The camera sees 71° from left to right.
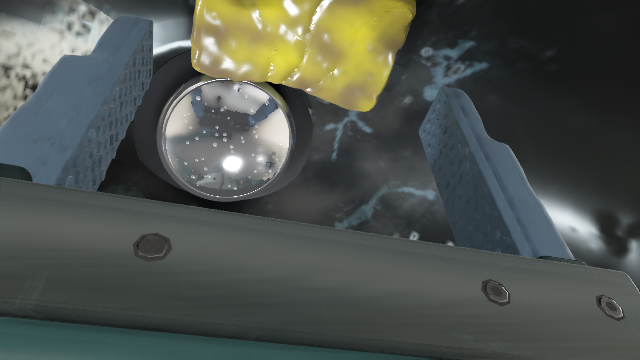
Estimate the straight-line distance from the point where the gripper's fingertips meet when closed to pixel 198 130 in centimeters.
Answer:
7.0

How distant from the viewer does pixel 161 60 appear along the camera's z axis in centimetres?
19.7

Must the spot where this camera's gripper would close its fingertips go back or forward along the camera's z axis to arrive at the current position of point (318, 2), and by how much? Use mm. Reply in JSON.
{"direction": "forward", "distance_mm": 22}

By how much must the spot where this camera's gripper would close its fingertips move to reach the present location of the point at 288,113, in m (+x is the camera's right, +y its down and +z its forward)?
(-0.008, 0.001, 0.062)

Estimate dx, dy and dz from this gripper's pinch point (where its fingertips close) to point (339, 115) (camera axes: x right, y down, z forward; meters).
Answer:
(0.017, 0.001, 0.075)

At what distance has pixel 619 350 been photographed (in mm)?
66

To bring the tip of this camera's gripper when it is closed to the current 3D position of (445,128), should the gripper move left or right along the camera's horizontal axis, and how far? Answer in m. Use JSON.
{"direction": "right", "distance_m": 0.046}

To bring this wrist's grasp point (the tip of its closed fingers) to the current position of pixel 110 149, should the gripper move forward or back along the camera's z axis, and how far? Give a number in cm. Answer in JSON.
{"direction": "back", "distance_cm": 3.8}

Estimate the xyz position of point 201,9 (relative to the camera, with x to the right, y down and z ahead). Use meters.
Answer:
(-0.045, -0.064, 0.169)

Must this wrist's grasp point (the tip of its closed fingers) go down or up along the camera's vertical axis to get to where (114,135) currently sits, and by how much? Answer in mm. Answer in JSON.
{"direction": "down", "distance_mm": 22}

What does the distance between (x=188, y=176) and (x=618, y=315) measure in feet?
0.580

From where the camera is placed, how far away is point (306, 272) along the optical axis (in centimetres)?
6.2

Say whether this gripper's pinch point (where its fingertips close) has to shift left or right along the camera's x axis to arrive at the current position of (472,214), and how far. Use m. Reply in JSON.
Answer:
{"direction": "right", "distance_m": 0.047}

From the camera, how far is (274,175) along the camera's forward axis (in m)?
0.221

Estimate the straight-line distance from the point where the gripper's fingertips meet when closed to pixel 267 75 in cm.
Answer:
4.9

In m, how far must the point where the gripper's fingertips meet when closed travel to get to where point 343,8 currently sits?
0.042

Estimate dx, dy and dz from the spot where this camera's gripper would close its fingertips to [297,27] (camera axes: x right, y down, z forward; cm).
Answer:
(-0.2, -2.7, 2.8)

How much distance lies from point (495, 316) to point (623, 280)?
0.031 metres

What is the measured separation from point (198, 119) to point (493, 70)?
0.130 m

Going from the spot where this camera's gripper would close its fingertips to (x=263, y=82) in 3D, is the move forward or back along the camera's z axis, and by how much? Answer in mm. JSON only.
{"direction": "forward", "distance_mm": 54}
